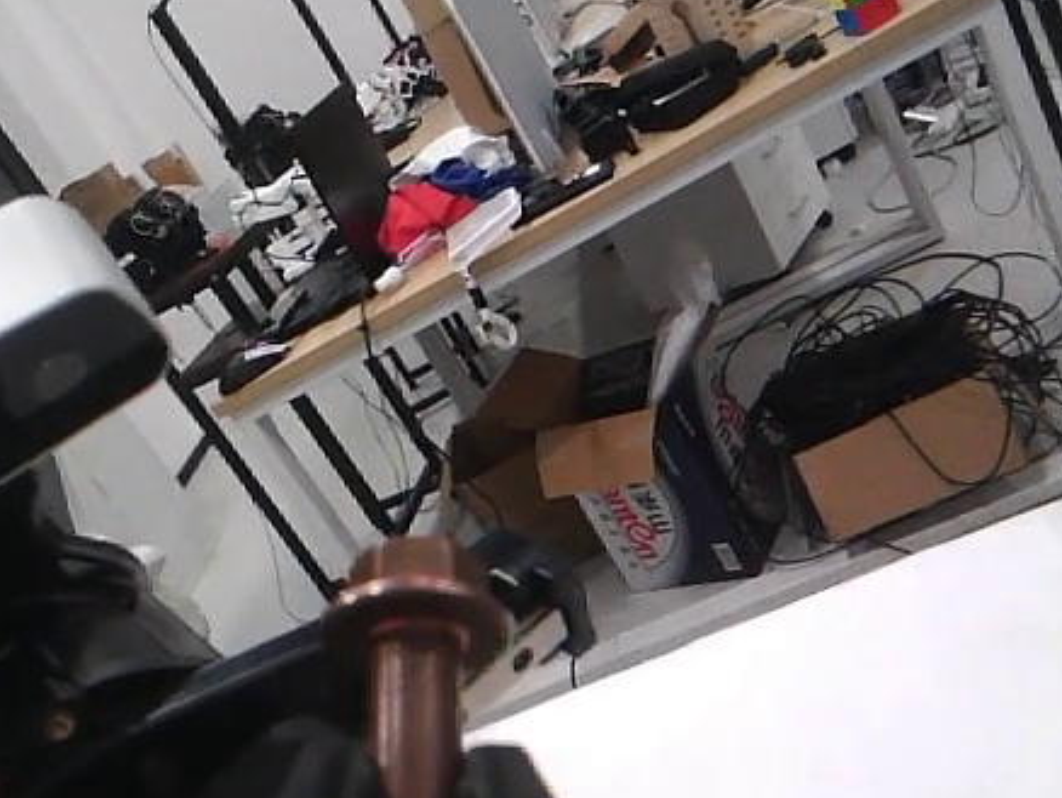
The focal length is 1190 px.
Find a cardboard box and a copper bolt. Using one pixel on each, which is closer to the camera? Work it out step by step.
Cardboard box: pixel (941, 445), depth ≈ 182.4 cm
Copper bolt: pixel (420, 614), depth ≈ 11.1 cm
Depths: 11.1 < 182.4
Closer: copper bolt
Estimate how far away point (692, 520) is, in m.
2.040
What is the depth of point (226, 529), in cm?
369.0
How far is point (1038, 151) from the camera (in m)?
1.616
